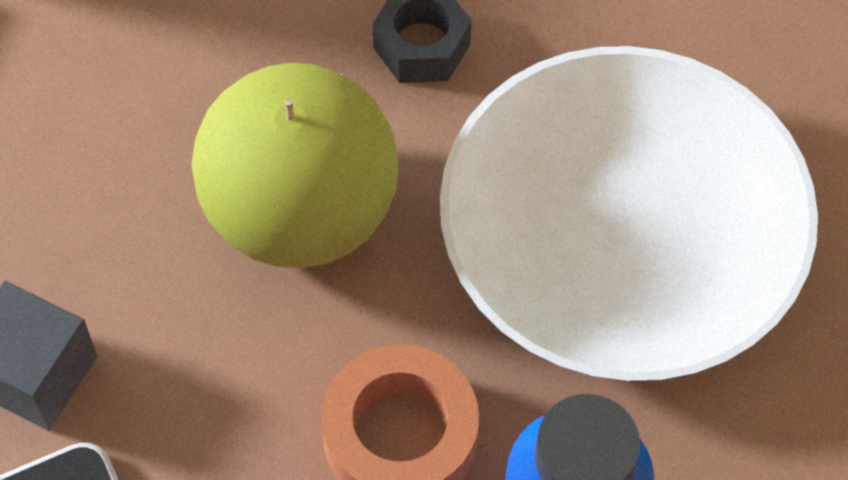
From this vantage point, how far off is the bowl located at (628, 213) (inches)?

27.6 inches

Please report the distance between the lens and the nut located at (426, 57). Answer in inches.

28.1 inches

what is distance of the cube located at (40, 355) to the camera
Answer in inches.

25.3 inches

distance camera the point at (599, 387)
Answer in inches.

26.5 inches

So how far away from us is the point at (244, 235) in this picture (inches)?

25.8 inches

